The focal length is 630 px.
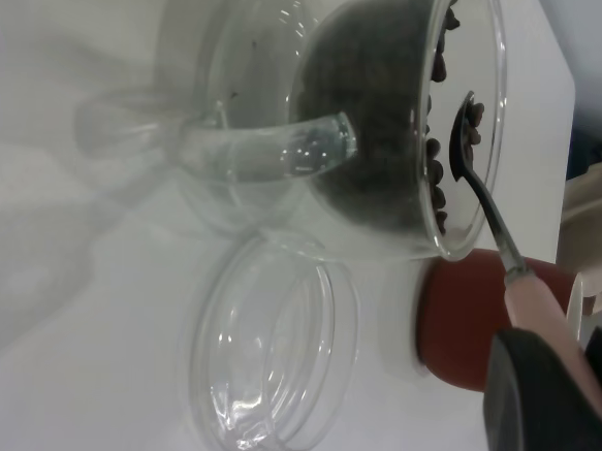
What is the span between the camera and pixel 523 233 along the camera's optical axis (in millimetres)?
667

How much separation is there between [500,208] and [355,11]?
41.1 centimetres

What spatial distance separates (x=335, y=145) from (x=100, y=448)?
0.108 metres

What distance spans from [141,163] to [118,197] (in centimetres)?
1.3

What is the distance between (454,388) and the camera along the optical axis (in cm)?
50.0

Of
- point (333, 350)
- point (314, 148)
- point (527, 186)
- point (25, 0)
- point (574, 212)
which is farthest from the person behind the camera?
point (574, 212)

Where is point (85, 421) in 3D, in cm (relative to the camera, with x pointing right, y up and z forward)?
(-5.9, -5.4, 17.6)

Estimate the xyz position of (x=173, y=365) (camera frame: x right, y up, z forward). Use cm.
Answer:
(-4.1, -4.5, 20.5)

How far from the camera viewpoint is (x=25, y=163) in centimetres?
15.1

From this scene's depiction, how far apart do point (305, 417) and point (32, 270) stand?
0.165 metres

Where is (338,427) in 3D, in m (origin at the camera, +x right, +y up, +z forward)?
(0.019, -0.102, 0.318)

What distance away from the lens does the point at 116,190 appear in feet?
0.575

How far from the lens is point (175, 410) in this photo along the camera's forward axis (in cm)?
20.8

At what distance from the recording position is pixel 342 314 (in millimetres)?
306

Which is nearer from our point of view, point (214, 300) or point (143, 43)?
point (143, 43)

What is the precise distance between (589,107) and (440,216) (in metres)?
0.921

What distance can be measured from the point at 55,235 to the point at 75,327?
0.026 m

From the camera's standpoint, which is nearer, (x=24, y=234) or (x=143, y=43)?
(x=24, y=234)

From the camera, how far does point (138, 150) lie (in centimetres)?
18.1

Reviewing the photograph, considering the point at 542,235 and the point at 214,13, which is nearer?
the point at 214,13

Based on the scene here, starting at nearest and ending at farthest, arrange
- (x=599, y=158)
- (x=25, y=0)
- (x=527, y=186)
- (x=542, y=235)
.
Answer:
1. (x=25, y=0)
2. (x=527, y=186)
3. (x=542, y=235)
4. (x=599, y=158)

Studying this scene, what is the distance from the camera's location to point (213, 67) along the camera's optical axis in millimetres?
204

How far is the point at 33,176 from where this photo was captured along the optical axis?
0.502 ft
